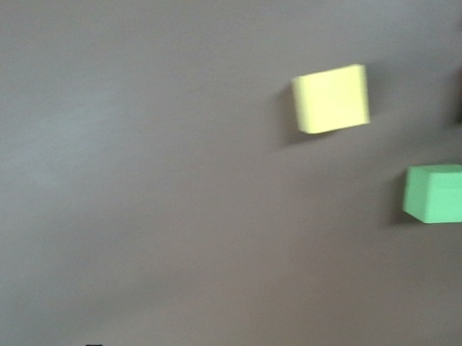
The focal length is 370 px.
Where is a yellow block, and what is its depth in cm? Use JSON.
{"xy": [329, 98], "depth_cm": 38.2}
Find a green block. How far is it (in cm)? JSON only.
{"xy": [444, 193], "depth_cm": 41.7}
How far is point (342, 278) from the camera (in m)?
0.520
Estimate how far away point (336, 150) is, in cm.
46.3
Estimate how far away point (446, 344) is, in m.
0.552
